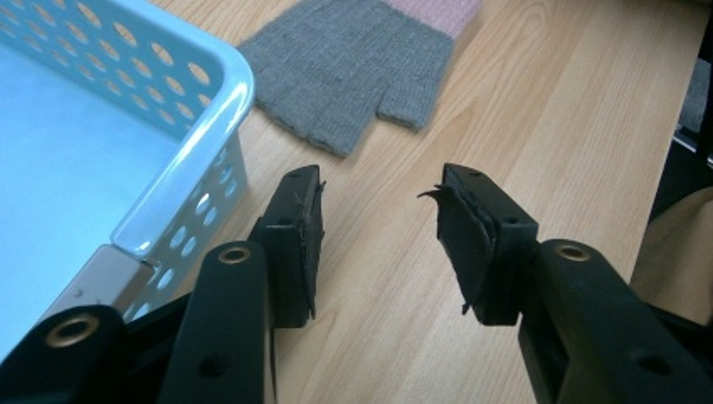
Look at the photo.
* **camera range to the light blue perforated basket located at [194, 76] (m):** 0.126
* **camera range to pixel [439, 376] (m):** 0.165
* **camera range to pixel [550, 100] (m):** 0.233
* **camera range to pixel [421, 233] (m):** 0.188
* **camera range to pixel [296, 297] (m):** 0.082
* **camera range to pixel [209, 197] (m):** 0.142
